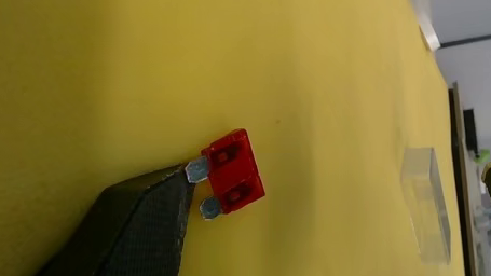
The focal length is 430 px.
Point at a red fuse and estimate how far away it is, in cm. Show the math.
Position in the image: (232, 171)
Edge pixels: (212, 144), (238, 208)
Apparent size = √((238 - 212)² + (208 - 144)²) = 69 px
Real size ≈ 1.7 cm
Distance from the camera = focal length × real size / apparent size = 430 × 1.7 / 69 = 10.6 cm
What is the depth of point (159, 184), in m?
0.08
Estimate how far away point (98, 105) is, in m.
0.08
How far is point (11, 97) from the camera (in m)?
0.07
